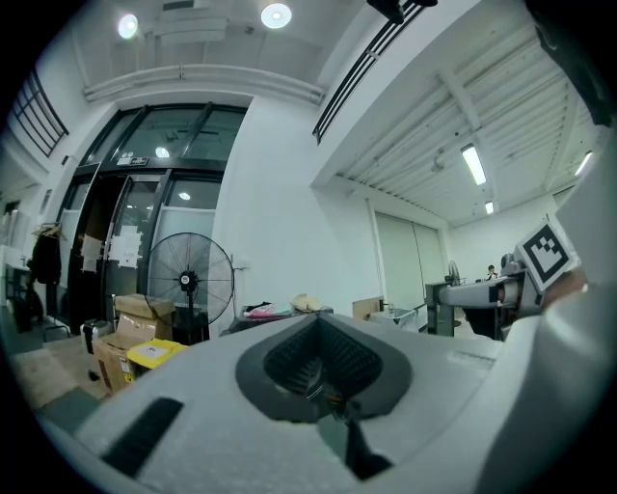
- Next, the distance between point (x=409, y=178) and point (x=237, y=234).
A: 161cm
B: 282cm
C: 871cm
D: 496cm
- B: 282cm
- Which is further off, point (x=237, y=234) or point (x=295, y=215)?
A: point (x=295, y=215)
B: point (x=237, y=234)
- A: point (x=295, y=215)
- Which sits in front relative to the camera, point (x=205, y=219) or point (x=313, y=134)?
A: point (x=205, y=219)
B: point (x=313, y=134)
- A: point (x=205, y=219)
